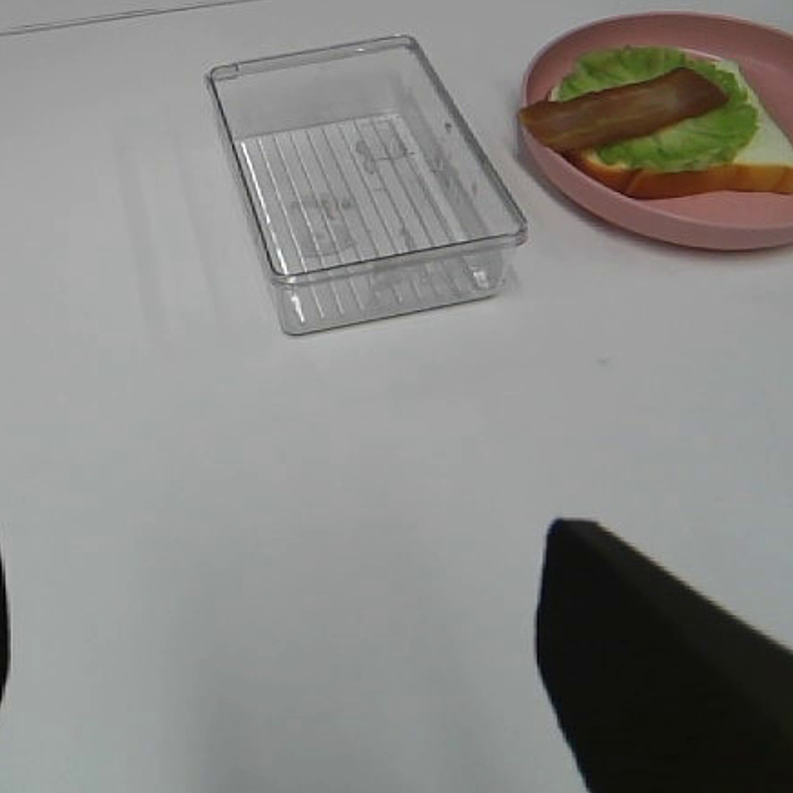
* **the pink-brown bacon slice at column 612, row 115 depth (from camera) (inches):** 20.8
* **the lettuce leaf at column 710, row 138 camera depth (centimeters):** 52.0
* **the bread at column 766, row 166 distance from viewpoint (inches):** 20.2
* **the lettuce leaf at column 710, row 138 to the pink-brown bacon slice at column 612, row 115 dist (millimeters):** 56
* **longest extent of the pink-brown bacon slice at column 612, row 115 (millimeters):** 120
